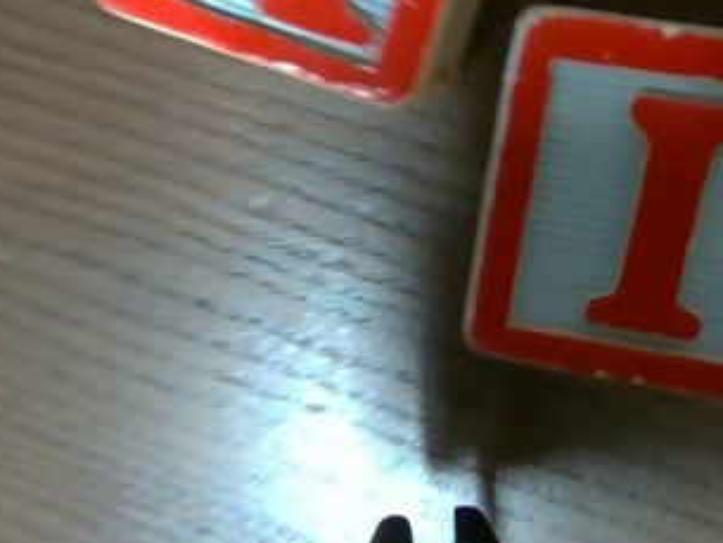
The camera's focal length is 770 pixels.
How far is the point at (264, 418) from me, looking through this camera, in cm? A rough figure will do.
approximately 11 centimetres

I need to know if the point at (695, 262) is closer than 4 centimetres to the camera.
no

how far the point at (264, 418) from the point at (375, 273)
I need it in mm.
approximately 28 millimetres

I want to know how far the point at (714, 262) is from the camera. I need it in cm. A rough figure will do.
approximately 6 centimetres

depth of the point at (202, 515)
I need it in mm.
approximately 117 millimetres

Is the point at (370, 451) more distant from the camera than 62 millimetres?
yes

